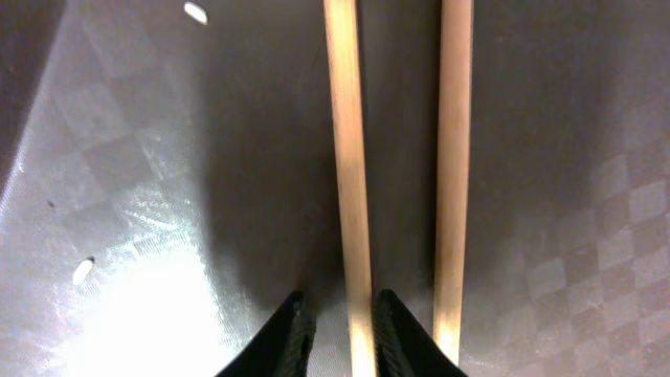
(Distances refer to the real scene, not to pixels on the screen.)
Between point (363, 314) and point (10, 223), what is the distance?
87mm

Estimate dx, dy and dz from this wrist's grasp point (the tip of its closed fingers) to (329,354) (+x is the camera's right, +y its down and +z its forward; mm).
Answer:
(-2, 15, 4)

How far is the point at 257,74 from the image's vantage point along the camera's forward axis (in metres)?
0.077

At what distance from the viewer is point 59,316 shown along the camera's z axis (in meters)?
0.085

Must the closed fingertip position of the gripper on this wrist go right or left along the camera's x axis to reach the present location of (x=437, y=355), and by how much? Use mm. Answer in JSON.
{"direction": "right", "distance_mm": 18}

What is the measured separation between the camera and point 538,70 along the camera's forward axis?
3.46 inches

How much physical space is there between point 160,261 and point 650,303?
6.14 inches

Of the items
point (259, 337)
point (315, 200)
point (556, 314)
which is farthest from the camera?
point (556, 314)

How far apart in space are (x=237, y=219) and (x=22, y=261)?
51mm

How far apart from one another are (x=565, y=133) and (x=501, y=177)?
2.2 centimetres

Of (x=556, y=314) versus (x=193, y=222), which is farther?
(x=556, y=314)

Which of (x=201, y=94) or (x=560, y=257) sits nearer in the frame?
(x=201, y=94)

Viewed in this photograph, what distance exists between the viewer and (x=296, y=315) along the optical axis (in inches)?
3.03

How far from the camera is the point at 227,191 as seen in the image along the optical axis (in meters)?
0.083

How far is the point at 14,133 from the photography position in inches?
2.87

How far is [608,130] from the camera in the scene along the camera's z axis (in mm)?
96

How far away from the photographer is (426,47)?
80mm

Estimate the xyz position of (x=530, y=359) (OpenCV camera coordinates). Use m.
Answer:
(0.065, 0.057, 0.113)

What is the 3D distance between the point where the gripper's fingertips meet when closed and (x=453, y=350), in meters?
0.038

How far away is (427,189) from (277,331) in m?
0.050

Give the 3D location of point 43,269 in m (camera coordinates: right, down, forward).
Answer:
(-0.071, 0.019, 0.081)

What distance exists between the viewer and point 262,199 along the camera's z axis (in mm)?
85

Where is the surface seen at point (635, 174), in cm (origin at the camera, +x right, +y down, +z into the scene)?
(9.0, -0.4, 10.1)

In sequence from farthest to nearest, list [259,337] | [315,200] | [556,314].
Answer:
1. [556,314]
2. [315,200]
3. [259,337]

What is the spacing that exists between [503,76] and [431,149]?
2.6 cm

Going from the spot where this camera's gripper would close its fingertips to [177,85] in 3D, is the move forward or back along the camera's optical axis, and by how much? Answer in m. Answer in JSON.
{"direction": "back", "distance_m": 0.020}

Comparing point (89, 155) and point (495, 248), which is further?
point (495, 248)
